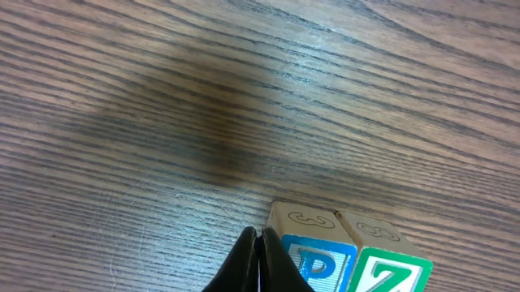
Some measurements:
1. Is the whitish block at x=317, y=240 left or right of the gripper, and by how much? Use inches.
Right by 0.9 inches
